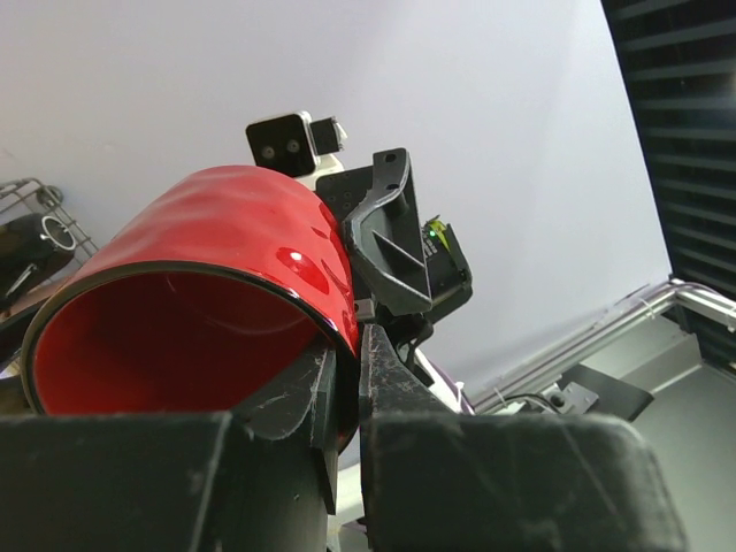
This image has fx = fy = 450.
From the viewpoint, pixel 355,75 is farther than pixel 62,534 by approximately 63 cm.
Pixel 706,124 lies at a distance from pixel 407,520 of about 277 cm.
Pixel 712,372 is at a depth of 310 cm.
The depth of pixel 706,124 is 214 cm.
